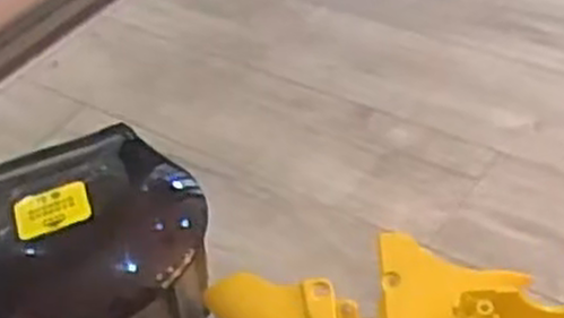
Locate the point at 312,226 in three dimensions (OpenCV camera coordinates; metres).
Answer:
(0.039, 0.087, 1.156)

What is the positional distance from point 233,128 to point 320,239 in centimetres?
24.8

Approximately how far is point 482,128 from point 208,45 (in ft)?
1.524

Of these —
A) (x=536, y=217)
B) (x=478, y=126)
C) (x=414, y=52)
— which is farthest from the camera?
(x=414, y=52)

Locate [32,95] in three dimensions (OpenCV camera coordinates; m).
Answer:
(-0.372, -0.094, 1.361)

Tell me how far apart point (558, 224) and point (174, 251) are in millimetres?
472

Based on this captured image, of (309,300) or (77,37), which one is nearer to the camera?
(309,300)

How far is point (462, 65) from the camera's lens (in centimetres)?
136.0

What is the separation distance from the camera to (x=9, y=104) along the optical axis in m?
1.331

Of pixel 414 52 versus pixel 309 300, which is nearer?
pixel 309 300

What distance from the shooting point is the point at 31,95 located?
1361 millimetres

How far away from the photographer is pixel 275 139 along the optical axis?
1.277m

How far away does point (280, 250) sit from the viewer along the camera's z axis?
3.676 ft

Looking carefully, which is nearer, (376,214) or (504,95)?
(376,214)

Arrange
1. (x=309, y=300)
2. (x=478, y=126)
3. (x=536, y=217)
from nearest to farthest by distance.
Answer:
(x=309, y=300) < (x=536, y=217) < (x=478, y=126)

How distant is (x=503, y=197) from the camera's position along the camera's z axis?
1149mm

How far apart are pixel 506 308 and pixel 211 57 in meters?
1.095

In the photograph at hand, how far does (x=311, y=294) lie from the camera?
923 millimetres

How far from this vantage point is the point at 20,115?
1329 millimetres

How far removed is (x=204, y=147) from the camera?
1.272 metres

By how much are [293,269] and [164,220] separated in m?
0.178

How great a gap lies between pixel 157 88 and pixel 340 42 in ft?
0.985

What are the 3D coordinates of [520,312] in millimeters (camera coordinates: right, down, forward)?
(99, 64, 369)
